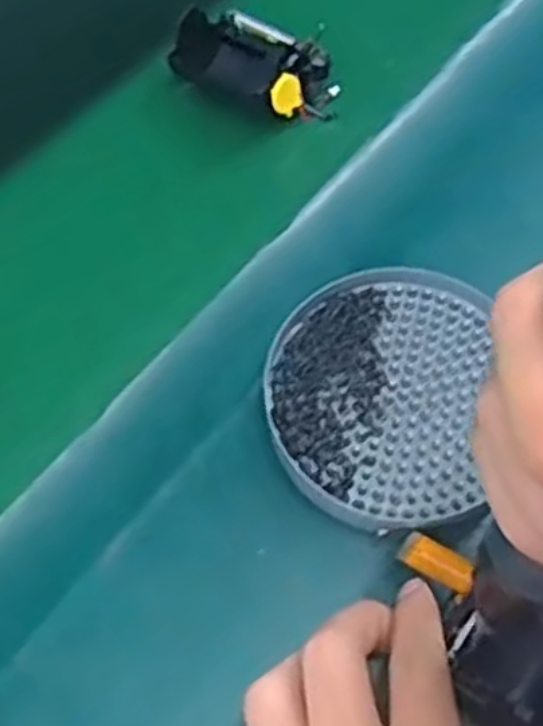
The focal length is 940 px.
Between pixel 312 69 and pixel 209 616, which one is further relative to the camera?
pixel 312 69

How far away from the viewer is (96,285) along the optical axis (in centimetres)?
46.2

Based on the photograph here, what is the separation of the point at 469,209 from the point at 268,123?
0.116 metres

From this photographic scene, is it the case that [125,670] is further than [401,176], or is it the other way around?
[401,176]

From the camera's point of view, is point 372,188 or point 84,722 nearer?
point 84,722

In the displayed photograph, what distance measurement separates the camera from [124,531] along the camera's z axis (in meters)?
0.382

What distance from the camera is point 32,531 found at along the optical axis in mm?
382

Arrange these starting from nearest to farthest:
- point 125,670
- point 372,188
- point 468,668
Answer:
point 468,668, point 125,670, point 372,188

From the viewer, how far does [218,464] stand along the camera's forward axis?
0.393m

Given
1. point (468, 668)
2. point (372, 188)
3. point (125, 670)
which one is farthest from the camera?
point (372, 188)

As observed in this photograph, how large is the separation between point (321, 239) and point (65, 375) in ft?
0.441

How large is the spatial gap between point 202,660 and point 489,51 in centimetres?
34.0

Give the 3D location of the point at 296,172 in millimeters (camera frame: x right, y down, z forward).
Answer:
(13, -99, 481)

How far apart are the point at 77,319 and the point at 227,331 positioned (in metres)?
0.084

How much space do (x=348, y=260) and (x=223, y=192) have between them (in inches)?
3.14

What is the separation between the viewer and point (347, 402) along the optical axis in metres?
0.395

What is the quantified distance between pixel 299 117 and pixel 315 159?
2.5 cm

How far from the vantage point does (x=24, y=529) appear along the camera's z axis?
0.382 m

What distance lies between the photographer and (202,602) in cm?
37.1

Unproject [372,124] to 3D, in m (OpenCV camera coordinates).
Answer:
(0.054, -0.128, 0.491)

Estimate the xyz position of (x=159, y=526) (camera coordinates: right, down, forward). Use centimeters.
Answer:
(-4.3, 6.3, 38.3)

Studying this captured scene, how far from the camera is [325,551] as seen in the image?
377 mm

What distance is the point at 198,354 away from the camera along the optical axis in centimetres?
41.3
